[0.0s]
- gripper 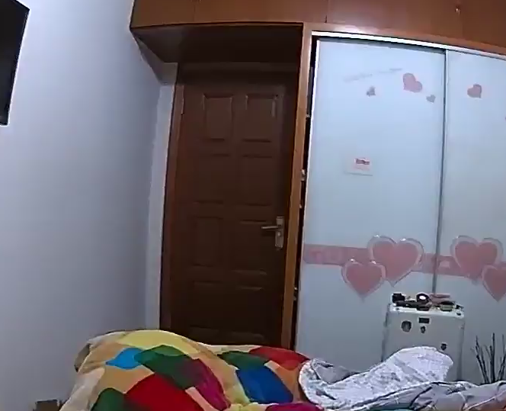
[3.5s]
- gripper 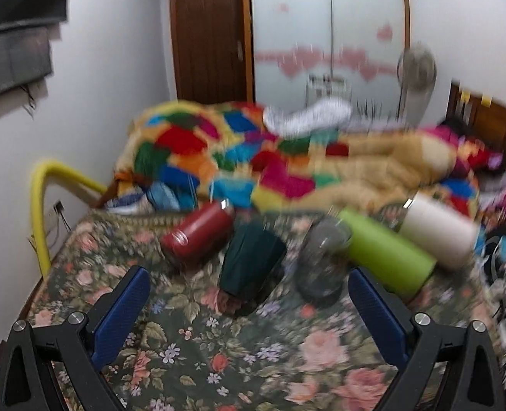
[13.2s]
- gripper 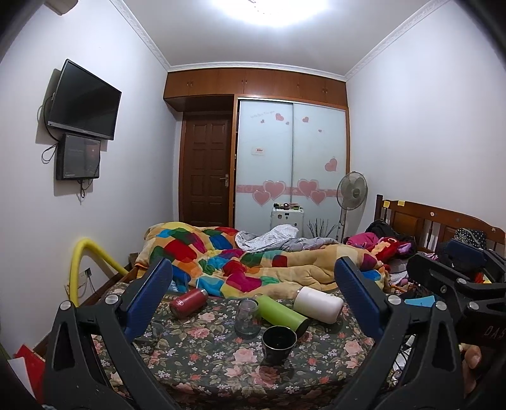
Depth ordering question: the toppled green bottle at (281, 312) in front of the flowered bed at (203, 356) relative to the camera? no
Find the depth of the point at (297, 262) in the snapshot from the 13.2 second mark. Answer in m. 0.96
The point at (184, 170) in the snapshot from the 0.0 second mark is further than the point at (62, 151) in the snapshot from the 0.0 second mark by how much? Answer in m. 1.13
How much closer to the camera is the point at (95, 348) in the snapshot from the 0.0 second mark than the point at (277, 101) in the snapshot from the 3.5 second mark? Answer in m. 0.83
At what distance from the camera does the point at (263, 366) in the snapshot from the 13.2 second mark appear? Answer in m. 0.32
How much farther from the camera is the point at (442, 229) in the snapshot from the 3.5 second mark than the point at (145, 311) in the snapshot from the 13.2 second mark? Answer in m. 0.18
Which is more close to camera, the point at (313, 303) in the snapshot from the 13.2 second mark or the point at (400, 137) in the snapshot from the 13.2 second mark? point at (313, 303) in the snapshot from the 13.2 second mark
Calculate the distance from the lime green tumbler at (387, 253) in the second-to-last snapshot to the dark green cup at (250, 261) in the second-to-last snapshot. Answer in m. 0.18
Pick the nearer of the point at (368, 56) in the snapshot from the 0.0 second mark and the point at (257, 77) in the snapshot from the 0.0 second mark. point at (368, 56) in the snapshot from the 0.0 second mark
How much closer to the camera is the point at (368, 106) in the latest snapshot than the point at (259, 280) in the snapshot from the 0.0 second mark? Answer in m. 1.21
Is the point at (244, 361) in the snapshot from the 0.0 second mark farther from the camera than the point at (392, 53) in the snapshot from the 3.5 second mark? no
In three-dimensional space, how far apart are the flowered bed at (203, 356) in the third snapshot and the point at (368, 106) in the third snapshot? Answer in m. 2.49
